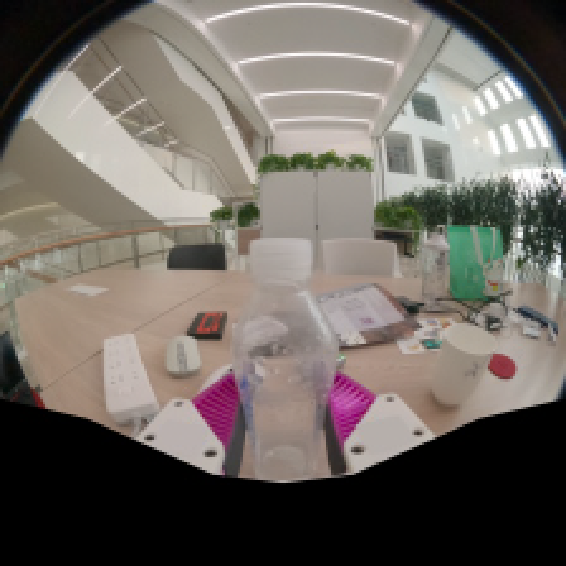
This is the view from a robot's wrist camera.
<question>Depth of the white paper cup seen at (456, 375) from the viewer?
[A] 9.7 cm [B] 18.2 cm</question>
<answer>[B]</answer>
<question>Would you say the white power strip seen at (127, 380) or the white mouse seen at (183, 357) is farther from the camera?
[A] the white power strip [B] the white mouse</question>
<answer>[B]</answer>
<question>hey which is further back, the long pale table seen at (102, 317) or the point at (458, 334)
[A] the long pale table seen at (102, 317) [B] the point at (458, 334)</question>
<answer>[A]</answer>
